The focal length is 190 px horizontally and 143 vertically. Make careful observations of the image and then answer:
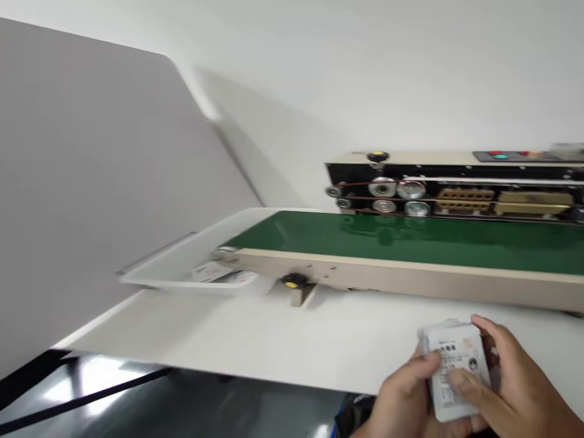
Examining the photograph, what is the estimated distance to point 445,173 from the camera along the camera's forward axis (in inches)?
10.71

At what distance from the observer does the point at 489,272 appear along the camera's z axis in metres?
0.15

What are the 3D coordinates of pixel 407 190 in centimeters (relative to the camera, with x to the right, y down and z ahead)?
(17.9, -6.7, 29.3)

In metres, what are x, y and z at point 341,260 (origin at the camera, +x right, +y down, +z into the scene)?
(0.058, 0.074, 0.270)

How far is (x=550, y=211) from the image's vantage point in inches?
6.57

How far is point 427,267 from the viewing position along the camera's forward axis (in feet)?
0.67

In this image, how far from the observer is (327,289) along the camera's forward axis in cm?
38.6

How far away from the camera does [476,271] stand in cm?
16.2

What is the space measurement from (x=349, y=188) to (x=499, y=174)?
29.3cm

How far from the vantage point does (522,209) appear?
0.636 feet

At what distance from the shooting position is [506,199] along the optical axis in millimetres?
203

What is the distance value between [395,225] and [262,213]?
0.37 meters

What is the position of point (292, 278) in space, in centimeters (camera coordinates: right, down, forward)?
(0.1, 11.9, 33.8)

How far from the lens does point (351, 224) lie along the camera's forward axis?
1.383 feet

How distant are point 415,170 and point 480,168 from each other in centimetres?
11.6
